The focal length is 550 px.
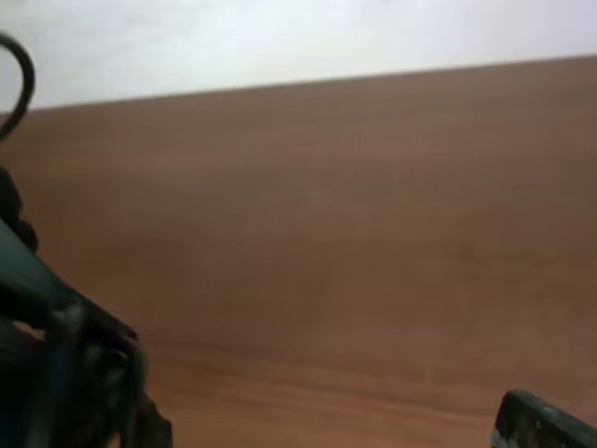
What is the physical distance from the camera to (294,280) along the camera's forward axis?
20.28 inches

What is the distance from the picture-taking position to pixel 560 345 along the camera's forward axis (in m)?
0.43

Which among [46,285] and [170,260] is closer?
[46,285]

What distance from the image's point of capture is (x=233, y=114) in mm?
697

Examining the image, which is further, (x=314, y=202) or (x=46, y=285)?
(x=314, y=202)

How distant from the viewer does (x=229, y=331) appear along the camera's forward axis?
19.35 inches

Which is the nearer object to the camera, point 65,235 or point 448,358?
point 448,358

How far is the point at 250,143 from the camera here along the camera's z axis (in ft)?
2.14

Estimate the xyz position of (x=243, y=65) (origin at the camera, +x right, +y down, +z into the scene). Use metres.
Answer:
(-0.072, -0.203, 0.701)

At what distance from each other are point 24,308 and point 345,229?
15.19 inches

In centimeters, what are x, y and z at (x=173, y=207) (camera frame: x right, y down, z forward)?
(-14.2, -1.8, 61.0)

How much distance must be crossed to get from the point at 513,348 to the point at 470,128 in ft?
0.82

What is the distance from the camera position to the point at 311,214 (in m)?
0.56

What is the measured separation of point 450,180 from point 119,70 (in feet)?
1.52

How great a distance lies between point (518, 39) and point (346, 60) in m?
0.19

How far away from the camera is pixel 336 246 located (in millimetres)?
531

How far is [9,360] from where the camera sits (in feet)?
0.55

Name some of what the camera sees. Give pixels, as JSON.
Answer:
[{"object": "cables", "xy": [58, 426]}]
